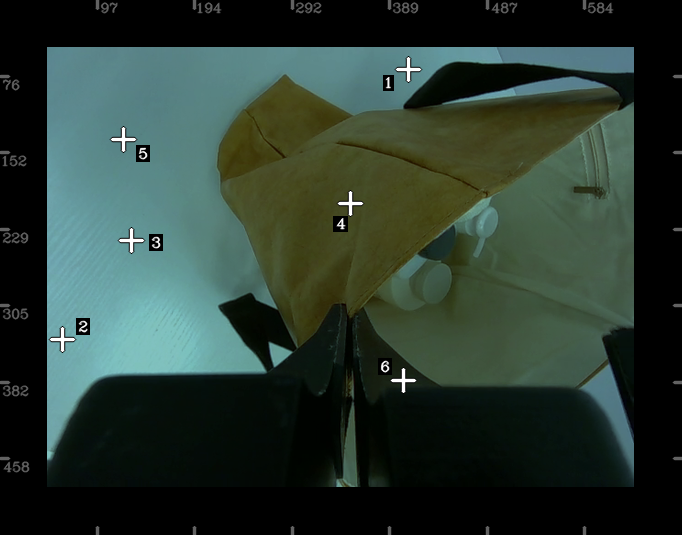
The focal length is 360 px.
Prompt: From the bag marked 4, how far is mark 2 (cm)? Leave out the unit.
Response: 27.6

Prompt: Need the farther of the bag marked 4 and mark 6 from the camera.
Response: bag marked 4

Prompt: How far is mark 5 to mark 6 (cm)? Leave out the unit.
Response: 30.9

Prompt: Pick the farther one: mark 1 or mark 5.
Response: mark 1

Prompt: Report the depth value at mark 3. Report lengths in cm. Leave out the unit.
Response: 30.5

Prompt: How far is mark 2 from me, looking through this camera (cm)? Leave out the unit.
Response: 29.2

